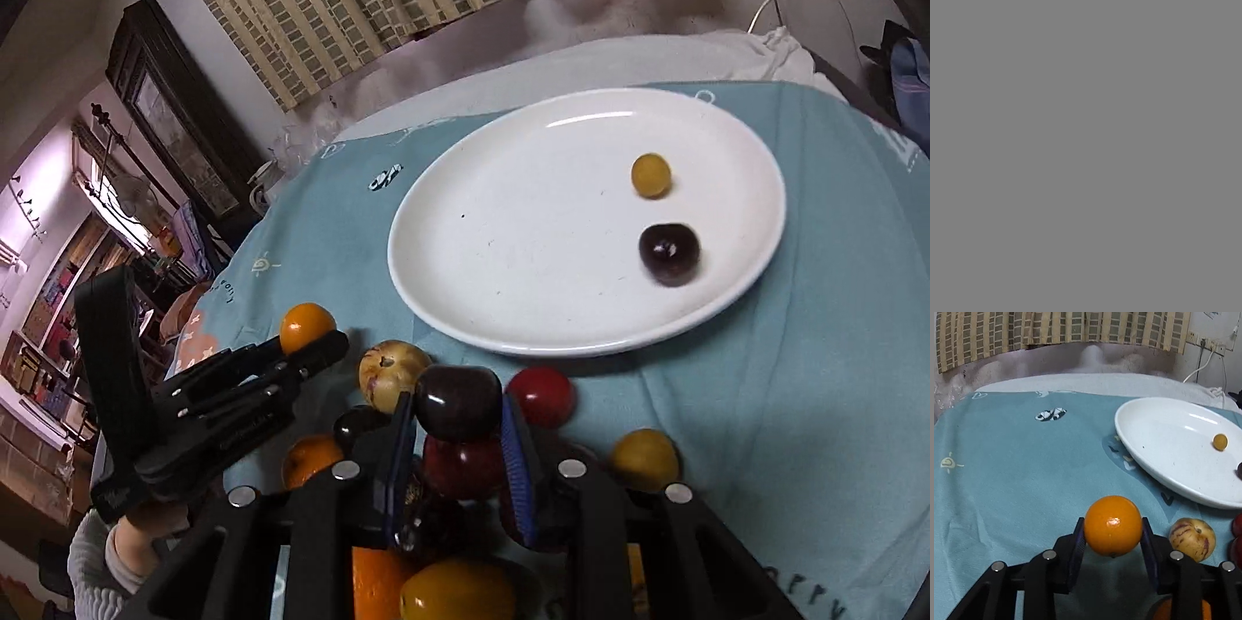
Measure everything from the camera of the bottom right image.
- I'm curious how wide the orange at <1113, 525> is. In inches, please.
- 1.4 inches.
